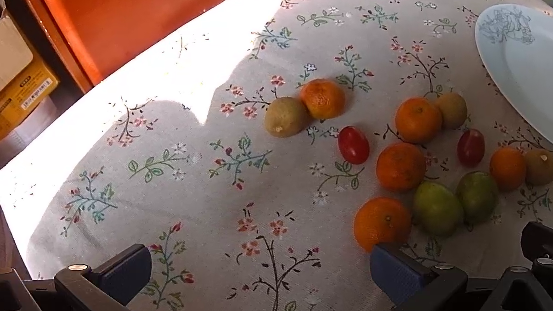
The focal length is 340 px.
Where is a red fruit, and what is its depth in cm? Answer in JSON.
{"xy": [353, 146], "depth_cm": 21.4}
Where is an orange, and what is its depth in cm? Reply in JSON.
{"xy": [402, 164], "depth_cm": 19.3}
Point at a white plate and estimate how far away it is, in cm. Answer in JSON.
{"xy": [545, 69], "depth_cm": 24.5}
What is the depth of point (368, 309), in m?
0.172
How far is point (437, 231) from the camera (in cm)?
17.9
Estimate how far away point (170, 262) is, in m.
0.197
